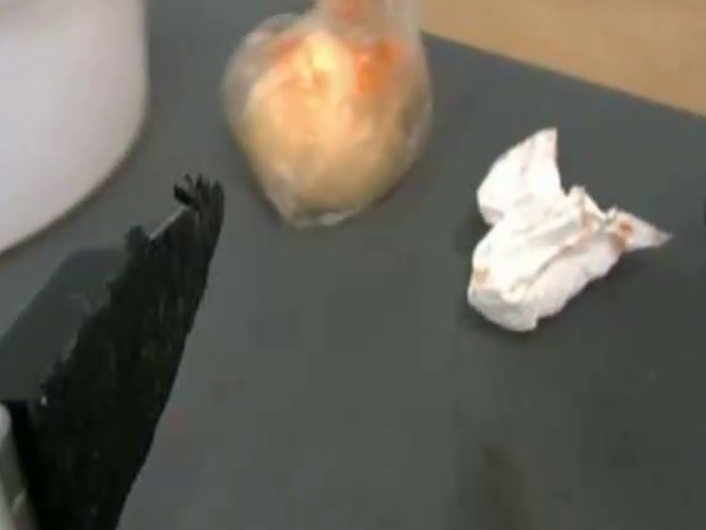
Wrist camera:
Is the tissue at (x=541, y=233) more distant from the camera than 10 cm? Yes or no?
yes
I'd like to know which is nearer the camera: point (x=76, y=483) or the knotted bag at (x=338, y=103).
point (x=76, y=483)
